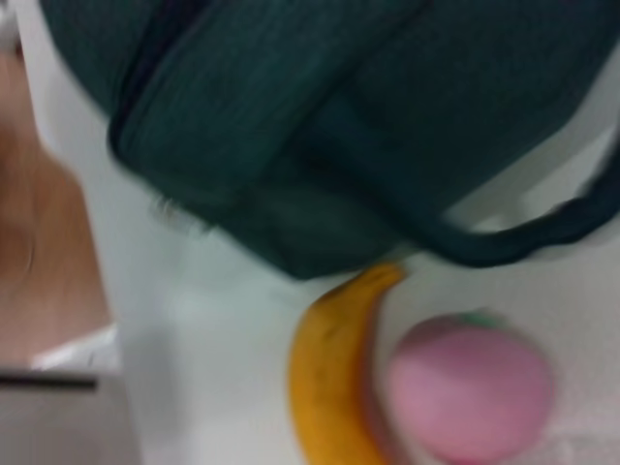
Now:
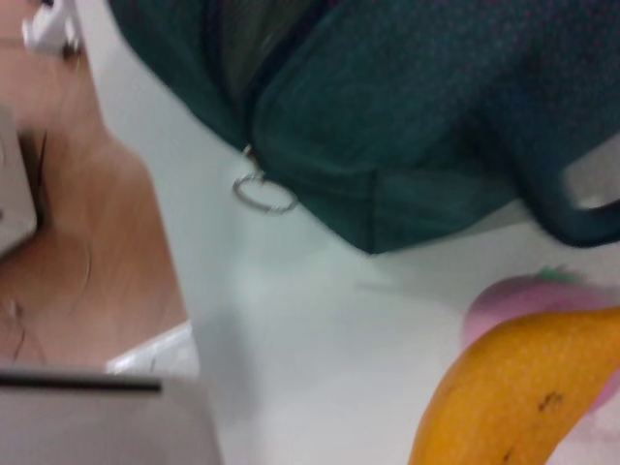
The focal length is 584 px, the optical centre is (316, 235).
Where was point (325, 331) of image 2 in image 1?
[254, 359]
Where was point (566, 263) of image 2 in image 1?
[490, 303]
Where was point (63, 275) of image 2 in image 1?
[3, 267]
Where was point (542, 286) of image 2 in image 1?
[463, 330]
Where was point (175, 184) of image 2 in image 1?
[111, 198]
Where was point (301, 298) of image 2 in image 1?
[233, 324]
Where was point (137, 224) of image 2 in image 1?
[83, 218]
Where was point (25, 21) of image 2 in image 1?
out of view
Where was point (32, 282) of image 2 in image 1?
out of view
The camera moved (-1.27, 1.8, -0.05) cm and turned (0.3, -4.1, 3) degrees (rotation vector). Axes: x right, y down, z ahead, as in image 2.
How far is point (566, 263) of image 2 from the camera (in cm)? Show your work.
In image 1: (490, 303)
Lens distortion: small
With the camera's turn undone = (490, 303) rotated by (-0.3, 4.1, -3) degrees = (540, 297)
Parallax in y = 297 − 263 = 34 px
Pixels from centre = 297 − 235 = 62 px
Depth = (focal length × move down − pixels from centre × move ahead) ÷ parallax = (584 × 1.8 − 62 × (-0.05)) ÷ 34 = (1051.2 − (-3.1)) ÷ 34 = 1054.3 ÷ 34 = 31.0 cm
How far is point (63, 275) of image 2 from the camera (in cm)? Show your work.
In image 1: (3, 267)
Lens distortion: small
With the camera's turn undone = (3, 267) rotated by (-0.3, 4.1, -3) degrees = (57, 284)
Parallax in y = 284 − 275 = 9 px, too small to triangulate
Depth by eye ≈ 134.3 cm
